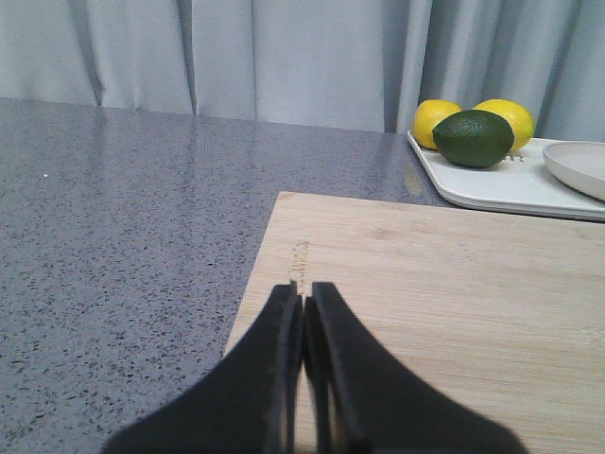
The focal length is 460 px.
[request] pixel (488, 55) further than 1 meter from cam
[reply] no
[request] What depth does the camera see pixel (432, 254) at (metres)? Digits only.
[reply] 0.300
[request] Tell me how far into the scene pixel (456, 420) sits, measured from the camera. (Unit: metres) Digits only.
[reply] 0.062
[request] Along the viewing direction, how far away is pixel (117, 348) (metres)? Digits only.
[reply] 0.222
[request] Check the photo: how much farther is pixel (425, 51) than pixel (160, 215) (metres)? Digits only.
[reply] 0.301
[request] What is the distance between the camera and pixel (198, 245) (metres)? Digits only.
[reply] 0.320
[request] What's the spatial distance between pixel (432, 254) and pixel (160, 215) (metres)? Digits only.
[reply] 0.205
